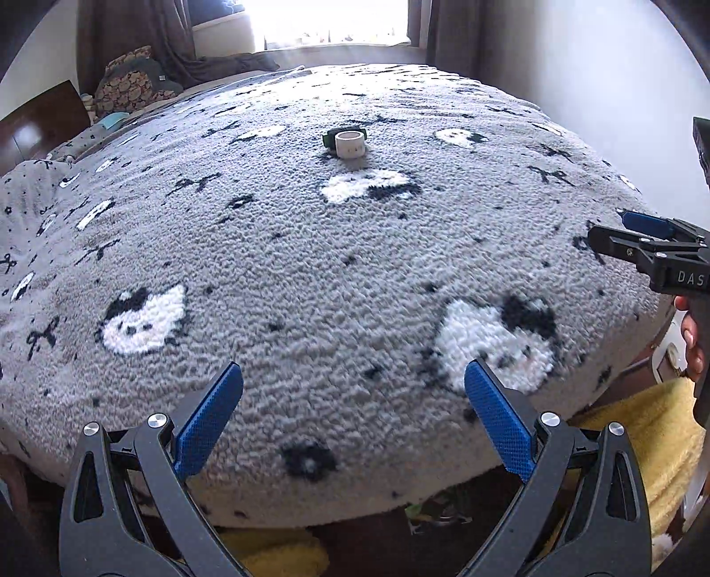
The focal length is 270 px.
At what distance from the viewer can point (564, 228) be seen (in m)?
0.206

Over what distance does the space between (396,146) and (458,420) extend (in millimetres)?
301

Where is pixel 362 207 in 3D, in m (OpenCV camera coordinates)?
(0.006, -0.065, 0.222)

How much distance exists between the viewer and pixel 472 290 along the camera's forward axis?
0.534 ft

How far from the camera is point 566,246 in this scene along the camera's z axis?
0.624ft

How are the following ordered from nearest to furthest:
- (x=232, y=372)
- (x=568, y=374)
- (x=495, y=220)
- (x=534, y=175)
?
1. (x=232, y=372)
2. (x=568, y=374)
3. (x=495, y=220)
4. (x=534, y=175)

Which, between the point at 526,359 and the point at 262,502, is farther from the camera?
the point at 526,359

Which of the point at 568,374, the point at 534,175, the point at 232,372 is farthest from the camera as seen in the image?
the point at 534,175

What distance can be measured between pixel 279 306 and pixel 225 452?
93 millimetres

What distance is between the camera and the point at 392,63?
4.002 ft

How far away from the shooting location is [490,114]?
0.433 meters

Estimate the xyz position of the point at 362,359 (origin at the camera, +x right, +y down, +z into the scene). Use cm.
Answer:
(0.4, 3.9, 14.1)

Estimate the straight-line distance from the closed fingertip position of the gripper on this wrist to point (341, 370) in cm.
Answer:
1.4

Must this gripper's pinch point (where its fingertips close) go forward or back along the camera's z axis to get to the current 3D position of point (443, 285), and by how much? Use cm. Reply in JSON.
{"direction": "forward", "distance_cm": 3.6}

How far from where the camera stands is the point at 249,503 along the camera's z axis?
0.337 ft

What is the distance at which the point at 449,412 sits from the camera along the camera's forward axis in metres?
0.127

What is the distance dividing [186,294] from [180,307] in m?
0.012

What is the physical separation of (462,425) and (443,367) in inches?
1.37

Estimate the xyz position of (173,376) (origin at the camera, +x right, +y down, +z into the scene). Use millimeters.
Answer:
(-109, 54, 131)

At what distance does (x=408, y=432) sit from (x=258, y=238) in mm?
168

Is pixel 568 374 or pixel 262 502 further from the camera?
pixel 568 374

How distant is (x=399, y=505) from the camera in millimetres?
109

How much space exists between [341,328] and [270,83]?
2.798 ft

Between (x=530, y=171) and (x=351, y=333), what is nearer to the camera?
(x=351, y=333)

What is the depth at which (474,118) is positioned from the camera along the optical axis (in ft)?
1.334

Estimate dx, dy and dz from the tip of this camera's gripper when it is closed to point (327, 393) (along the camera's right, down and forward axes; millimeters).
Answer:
(-14, 20, 1)

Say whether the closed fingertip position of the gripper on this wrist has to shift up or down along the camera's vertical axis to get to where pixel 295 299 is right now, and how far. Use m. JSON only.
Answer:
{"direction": "up", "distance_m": 0.027}
